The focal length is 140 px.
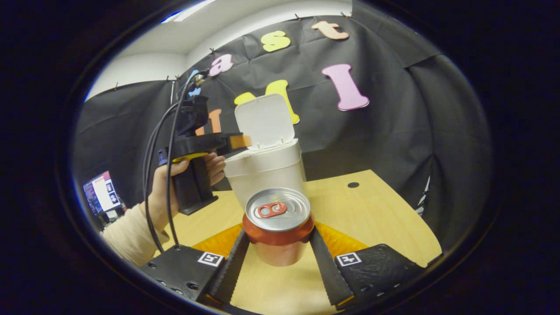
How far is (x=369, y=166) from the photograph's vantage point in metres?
0.650

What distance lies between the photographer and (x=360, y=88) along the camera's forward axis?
19.96 inches

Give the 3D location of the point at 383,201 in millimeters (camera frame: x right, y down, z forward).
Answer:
(354, 153, 379)

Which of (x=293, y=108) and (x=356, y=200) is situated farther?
(x=293, y=108)

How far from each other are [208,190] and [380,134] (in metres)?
0.744

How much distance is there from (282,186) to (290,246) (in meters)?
0.217

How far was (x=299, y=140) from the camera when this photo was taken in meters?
0.710

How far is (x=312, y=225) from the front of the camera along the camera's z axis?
0.114 meters

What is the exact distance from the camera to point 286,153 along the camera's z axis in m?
0.295

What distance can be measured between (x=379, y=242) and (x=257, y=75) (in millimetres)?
1023

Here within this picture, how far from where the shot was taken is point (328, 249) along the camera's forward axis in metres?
0.083

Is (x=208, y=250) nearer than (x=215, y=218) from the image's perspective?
Yes

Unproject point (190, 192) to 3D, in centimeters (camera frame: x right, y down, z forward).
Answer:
(-12.3, 4.6, 15.6)

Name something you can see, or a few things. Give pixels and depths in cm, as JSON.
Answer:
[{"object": "wooden table", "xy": [376, 210], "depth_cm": 35.0}, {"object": "white desktop garbage bin", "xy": [267, 172], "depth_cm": 31.1}]

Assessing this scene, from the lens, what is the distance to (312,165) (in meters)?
0.722

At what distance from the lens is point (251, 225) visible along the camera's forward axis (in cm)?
10.8

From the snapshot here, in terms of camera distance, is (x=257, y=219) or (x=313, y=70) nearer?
(x=257, y=219)

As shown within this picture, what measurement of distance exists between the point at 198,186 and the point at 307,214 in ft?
0.491
